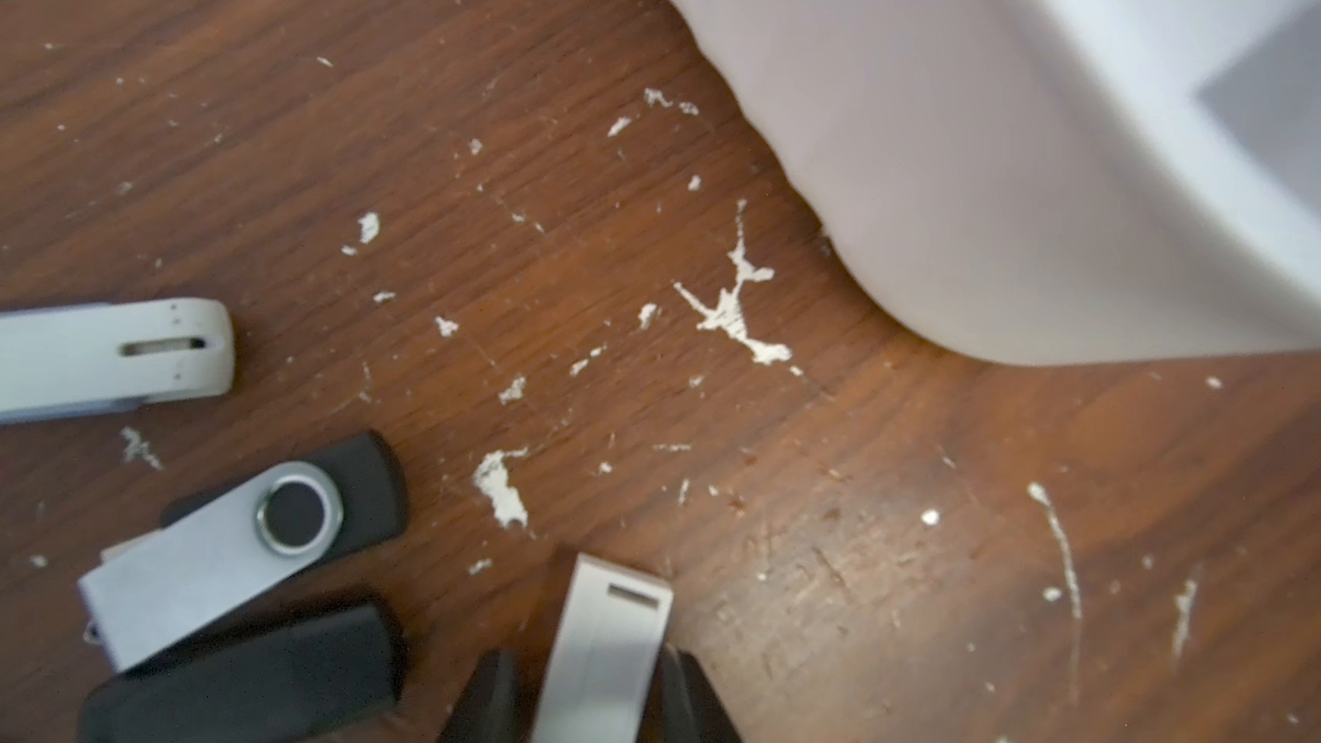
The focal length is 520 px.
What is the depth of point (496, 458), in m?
0.100
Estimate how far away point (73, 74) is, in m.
0.104
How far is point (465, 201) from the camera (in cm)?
10.6
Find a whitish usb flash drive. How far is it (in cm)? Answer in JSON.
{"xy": [12, 368], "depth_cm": 8.7}
